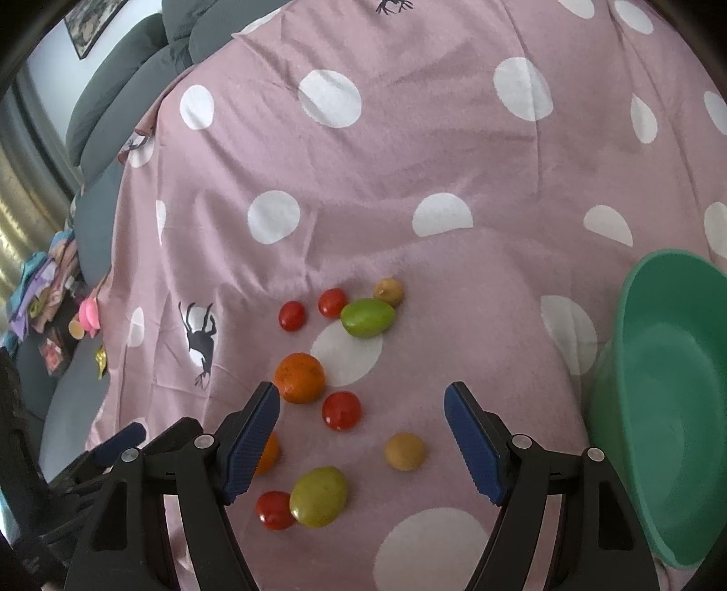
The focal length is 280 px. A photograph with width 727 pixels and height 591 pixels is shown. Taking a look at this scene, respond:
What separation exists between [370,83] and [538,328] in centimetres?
26.1

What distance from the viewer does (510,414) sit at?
0.157 metres

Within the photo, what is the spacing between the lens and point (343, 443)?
191 mm

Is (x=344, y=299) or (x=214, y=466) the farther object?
(x=344, y=299)

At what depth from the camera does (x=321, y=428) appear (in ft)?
0.670

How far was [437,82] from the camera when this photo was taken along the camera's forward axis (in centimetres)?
19.5

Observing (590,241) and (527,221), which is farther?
(527,221)

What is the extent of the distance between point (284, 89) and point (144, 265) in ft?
1.130

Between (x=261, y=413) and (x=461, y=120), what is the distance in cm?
29.1

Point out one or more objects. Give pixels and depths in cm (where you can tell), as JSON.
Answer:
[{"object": "tomato", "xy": [342, 410], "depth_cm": 18.7}, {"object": "cloth", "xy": [409, 159], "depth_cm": 26.0}, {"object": "tan fruit", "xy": [405, 451], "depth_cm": 15.5}, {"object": "green bowl", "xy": [673, 409]}, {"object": "grey sofa", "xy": [127, 91]}]

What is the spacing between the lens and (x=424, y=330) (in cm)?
22.8

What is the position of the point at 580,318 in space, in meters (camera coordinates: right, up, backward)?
(0.174, -0.006, -0.174)

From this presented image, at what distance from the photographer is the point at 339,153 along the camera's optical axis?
0.871ft

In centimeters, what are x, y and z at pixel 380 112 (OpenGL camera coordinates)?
(1.8, 19.6, -22.7)

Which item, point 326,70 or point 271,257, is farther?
point 271,257

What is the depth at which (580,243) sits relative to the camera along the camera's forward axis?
0.212 metres

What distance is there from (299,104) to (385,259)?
193 millimetres

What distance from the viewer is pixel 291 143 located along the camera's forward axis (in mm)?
267
